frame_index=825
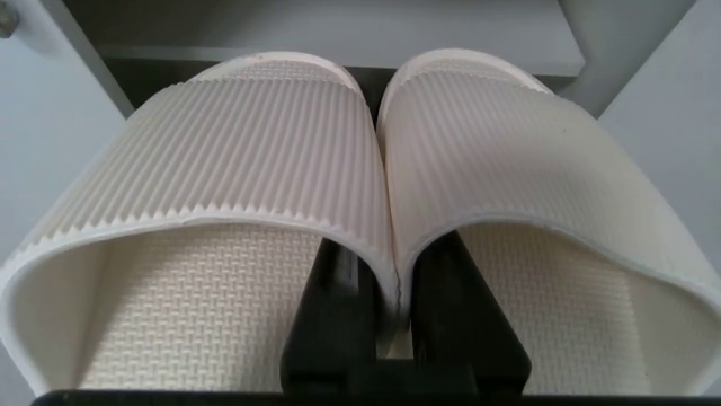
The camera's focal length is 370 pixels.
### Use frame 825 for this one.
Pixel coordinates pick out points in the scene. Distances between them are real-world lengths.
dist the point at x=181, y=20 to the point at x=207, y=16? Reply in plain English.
2.3 centimetres

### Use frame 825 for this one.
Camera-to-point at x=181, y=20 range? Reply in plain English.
Roughly 32.0 centimetres from the viewpoint.

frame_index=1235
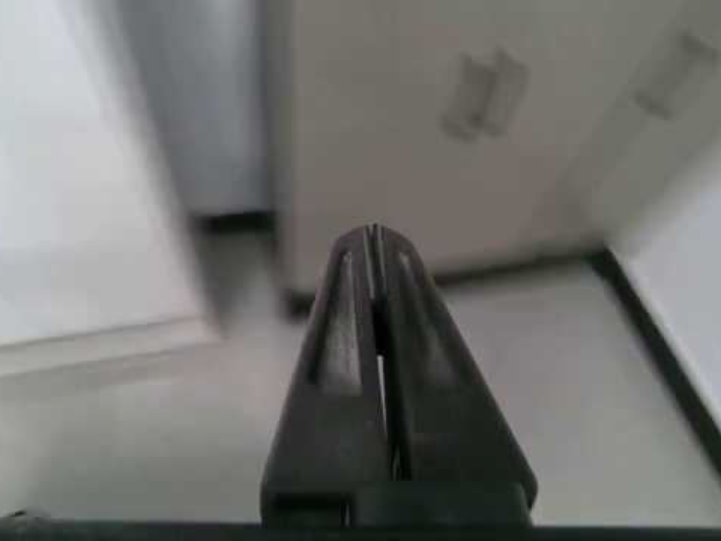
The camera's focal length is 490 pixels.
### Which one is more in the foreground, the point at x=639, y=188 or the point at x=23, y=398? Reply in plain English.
The point at x=23, y=398 sits closer.

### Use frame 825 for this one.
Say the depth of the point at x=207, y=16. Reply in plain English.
Around 32.2 centimetres.

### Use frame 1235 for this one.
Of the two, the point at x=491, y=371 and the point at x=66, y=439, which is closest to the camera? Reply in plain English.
The point at x=66, y=439 is in front.

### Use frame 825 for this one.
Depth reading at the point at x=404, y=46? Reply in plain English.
About 32.2 centimetres.

